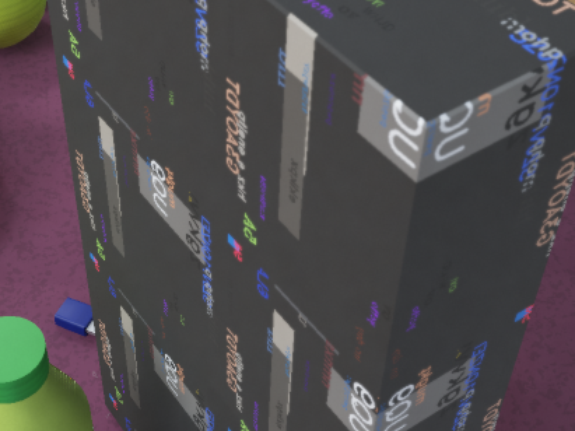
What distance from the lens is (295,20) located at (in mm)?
241

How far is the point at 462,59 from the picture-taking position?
0.233 m

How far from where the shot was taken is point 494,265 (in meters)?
0.277

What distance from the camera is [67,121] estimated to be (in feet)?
1.334

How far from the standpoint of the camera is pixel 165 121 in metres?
0.326
